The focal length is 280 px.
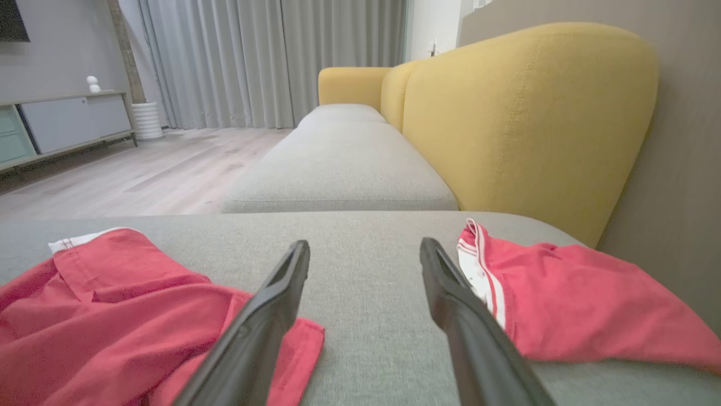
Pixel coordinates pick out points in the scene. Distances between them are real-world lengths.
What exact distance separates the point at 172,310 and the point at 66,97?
9.307ft

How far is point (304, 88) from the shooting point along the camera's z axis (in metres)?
3.444

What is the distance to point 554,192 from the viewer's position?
567 mm

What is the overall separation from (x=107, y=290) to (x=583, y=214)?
0.776m

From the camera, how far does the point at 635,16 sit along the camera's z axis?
1.688ft

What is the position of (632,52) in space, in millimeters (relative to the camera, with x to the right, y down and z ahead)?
(480, -309, 462)

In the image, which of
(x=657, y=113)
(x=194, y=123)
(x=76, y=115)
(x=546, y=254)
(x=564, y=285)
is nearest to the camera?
(x=564, y=285)

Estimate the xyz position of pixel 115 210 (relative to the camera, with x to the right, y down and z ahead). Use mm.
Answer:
(-1222, -79, 1343)

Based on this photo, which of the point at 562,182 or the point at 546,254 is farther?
the point at 562,182

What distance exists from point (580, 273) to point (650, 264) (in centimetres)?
44.8

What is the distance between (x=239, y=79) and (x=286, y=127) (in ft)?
2.498

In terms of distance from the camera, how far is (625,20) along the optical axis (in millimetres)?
539

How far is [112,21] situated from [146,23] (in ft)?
1.509

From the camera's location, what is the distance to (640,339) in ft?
0.667

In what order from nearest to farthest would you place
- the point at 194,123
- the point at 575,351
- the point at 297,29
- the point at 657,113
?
the point at 575,351 → the point at 657,113 → the point at 297,29 → the point at 194,123

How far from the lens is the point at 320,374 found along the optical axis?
0.652 ft

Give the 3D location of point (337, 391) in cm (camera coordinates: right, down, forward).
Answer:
(-1.7, 11.4, 19.0)

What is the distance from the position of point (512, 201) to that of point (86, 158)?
3128mm

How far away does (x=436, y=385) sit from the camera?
0.194 m

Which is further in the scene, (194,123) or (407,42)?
(194,123)

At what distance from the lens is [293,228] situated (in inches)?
15.15

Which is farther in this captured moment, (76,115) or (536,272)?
(76,115)

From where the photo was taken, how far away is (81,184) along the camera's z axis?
169.3 cm
